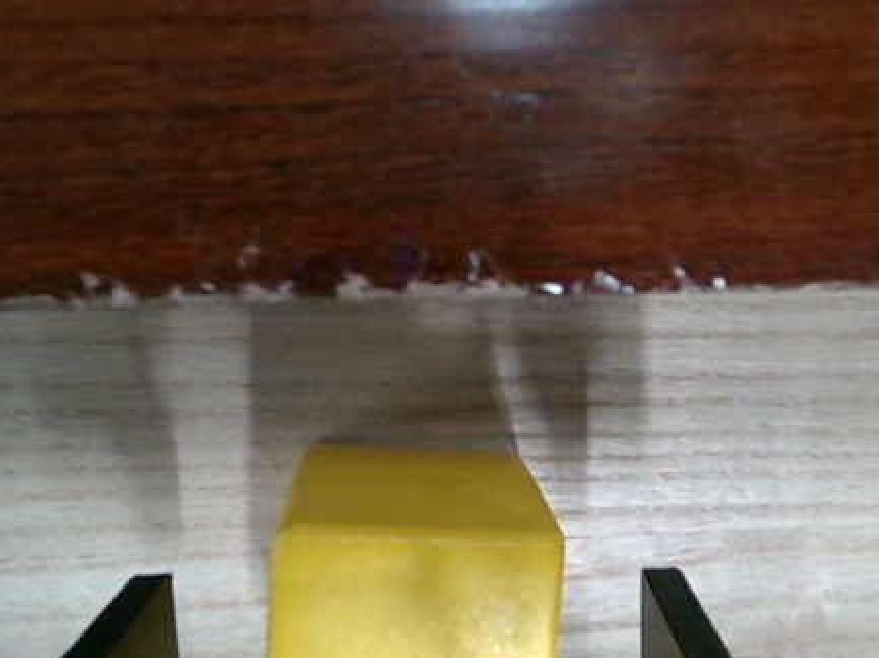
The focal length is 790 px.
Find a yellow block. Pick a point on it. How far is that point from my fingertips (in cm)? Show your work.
Where the fingertips would meet: pixel (408, 585), depth ≈ 16.4 cm
Yellow block: pixel (418, 558), depth ≈ 13.0 cm
Forward = object depth − fingertip depth = 13.0 − 16.4 = -3.4 cm
Right of the fingertips ≈ 0.4 cm
Down from the fingertips ≈ -1.7 cm
Distance = √(forward² + right² + down²) = √((-3.4)² + 0.4² + (-1.7)²) = 3.8 cm
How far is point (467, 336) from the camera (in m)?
0.17
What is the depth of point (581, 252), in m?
0.09
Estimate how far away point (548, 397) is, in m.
0.18
